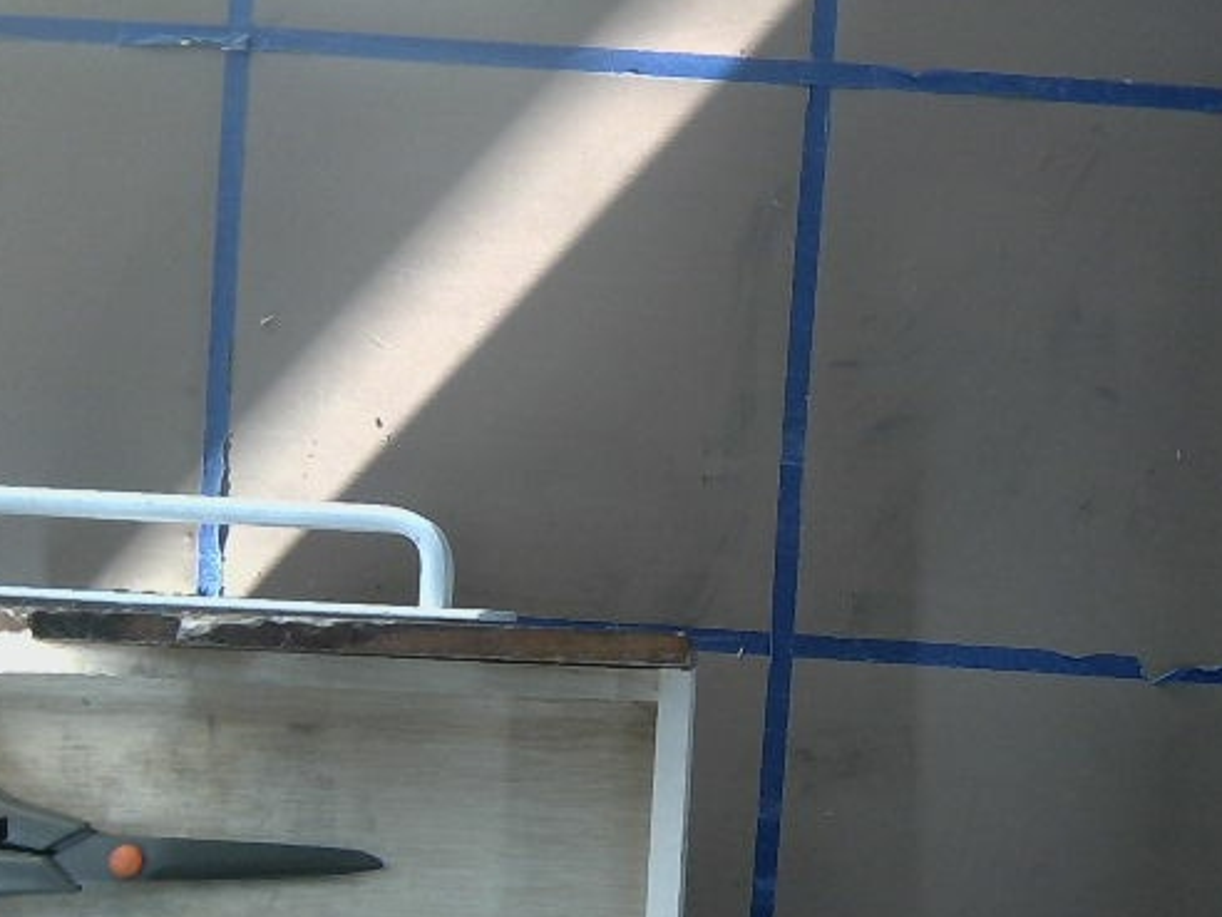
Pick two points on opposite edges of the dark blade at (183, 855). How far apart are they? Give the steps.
True span ≈ 9.4 cm
Edges: (58, 859), (358, 851)
Apparent span = √((358 - 58)² + (859 - 851)²) = 300 px
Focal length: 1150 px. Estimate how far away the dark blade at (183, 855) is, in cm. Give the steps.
Distance = focal length × true span / apparent span = 1150 × 9.4 / 300 = 36.0 cm
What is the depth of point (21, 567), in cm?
48.7
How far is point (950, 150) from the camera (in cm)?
47.9
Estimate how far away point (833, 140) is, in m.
0.48
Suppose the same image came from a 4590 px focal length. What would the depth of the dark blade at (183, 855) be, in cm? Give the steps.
Distance = focal length × true span / apparent span = 4590 × 9.4 / 300 = 143.8 cm
